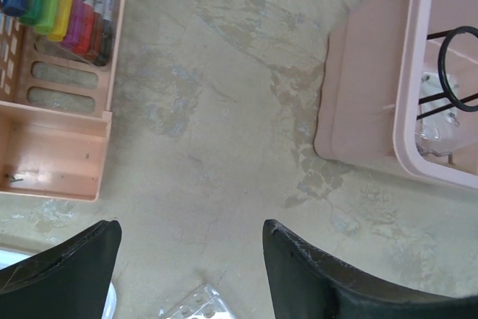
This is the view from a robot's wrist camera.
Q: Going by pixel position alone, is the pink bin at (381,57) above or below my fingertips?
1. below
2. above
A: 2
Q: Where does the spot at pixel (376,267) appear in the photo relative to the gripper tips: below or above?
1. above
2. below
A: 2
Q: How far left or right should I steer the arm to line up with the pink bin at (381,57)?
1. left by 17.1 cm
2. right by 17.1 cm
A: 2
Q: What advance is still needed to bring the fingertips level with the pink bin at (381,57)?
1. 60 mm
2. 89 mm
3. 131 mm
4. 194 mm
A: 4
